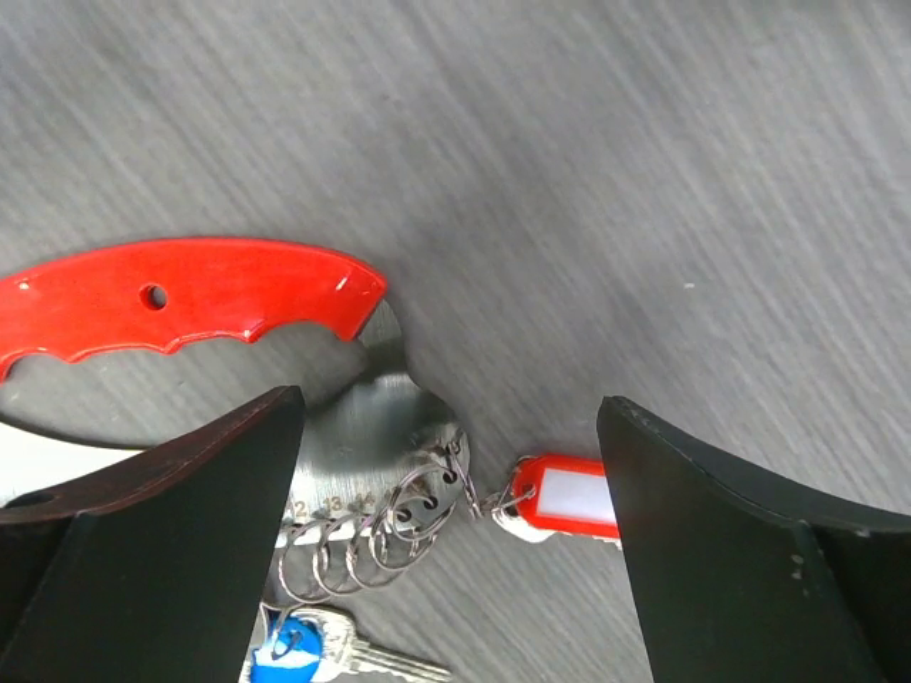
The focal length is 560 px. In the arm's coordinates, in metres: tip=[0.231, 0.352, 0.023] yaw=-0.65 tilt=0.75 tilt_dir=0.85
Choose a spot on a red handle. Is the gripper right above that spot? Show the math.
Red handle: pixel (162, 295)
Going straight down, the gripper lands at: (446, 402)
Error right in the image ≈ -0.074 m
Error up in the image ≈ 0.030 m
Image right, in the arm's axes = (cos(yaw), sin(yaw)) = (cos(-0.65), sin(-0.65)) = (0.796, -0.605)
Image up, in the arm's axes = (-sin(yaw), cos(yaw)) = (0.605, 0.796)
Move = error right × image right + error up × image up = -0.074 × (0.796, -0.605) + 0.030 × (0.605, 0.796) = (-0.041, 0.069) m
Goal = tip + move = (0.231, 0.352) + (-0.041, 0.069) = (0.190, 0.421) m
Distance to move = √((-0.041)² + 0.069²) = 0.080 m
Lined up (within 0.02 m)? 0.080 ≥ 0.02, so no
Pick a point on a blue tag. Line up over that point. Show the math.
Blue tag: pixel (289, 655)
Going straight down, the gripper lands at: (446, 402)
Error right in the image ≈ -0.047 m
Error up in the image ≈ -0.079 m
Image right, in the arm's axes = (cos(yaw), sin(yaw)) = (cos(-0.65), sin(-0.65)) = (0.796, -0.605)
Image up, in the arm's axes = (-sin(yaw), cos(yaw)) = (0.605, 0.796)
Move = error right × image right + error up × image up = -0.047 × (0.796, -0.605) + (-0.079) × (0.605, 0.796) = (-0.085, -0.034) m
Goal = tip + move = (0.231, 0.352) + (-0.085, -0.034) = (0.146, 0.318) m
Distance to move = √((-0.085)² + (-0.034)²) = 0.092 m
Lined up before moving (within 0.02 m)? 0.092 ≥ 0.02, so no
